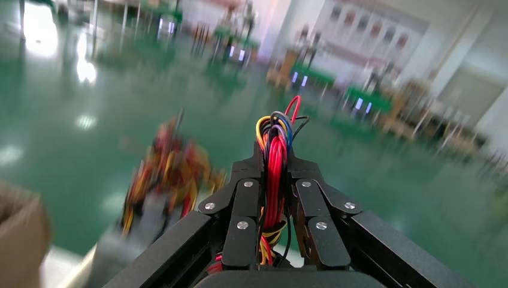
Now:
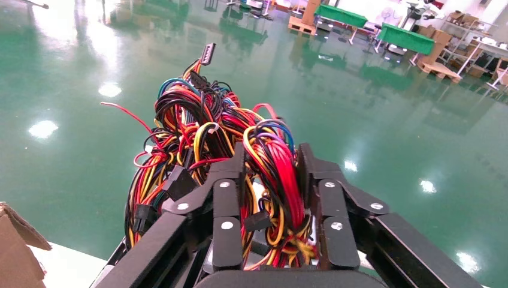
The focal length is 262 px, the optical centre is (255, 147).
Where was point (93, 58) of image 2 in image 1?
[75, 91]
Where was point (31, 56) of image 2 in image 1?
[16, 84]
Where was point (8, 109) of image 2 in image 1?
out of view
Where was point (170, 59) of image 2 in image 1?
[152, 98]
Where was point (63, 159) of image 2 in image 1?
[34, 184]
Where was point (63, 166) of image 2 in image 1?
[33, 190]
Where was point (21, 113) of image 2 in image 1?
out of view
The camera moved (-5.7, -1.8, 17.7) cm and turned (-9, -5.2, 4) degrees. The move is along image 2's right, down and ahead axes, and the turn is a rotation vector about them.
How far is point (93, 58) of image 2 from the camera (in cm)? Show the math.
In image 1: (75, 91)
Lens distortion: small
Without the rotation = (75, 91) rotated by (9, 5.2, -4) degrees = (97, 63)
Parallax in y = 63 − 58 = 5 px, too small to triangulate
Estimated depth ≈ 229.5 cm
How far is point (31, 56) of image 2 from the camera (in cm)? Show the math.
In image 1: (16, 84)
Lens distortion: small
Without the rotation = (16, 84) rotated by (9, 5.2, -4) degrees = (42, 61)
Parallax in x = 42 − 31 = 11 px
Pixels from centre = 42 − 255 = -213 px
Depth = (focal length × move right − pixels from centre × move ahead) ÷ parallax = (262 × (-5.7) − (-213) × 17.7) ÷ 11 = (-1493.4 − (-3770.1)) ÷ 11 = 2276.7 ÷ 11 = 207.0 cm
